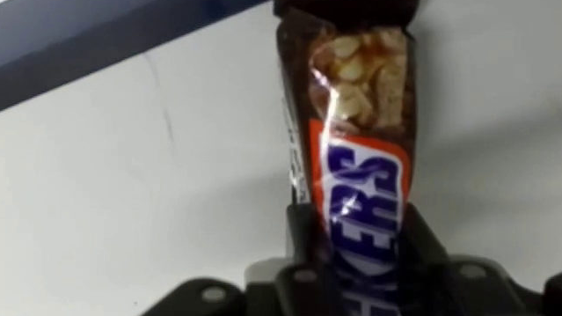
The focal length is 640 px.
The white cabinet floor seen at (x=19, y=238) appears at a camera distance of 18.9 centimeters.
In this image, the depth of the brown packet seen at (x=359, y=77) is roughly 14.3 centimeters.
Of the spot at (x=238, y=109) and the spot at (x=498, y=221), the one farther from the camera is the spot at (x=498, y=221).
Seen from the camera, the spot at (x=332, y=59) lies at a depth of 14.3 centimeters.
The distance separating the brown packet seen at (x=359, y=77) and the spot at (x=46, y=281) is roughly 12.3 centimeters.
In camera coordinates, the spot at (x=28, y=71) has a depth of 16.8 centimeters.
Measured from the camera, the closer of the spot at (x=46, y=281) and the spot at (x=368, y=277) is the spot at (x=368, y=277).
